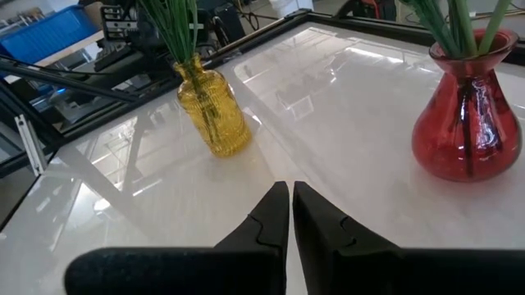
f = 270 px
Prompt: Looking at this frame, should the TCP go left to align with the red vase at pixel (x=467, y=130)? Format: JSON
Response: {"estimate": false}

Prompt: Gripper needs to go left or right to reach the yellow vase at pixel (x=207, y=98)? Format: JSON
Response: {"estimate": "left"}

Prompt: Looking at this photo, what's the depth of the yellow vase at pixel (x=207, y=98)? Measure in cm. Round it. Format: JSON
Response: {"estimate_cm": 30}

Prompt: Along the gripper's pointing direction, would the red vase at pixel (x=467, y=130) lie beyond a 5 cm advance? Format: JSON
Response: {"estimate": true}

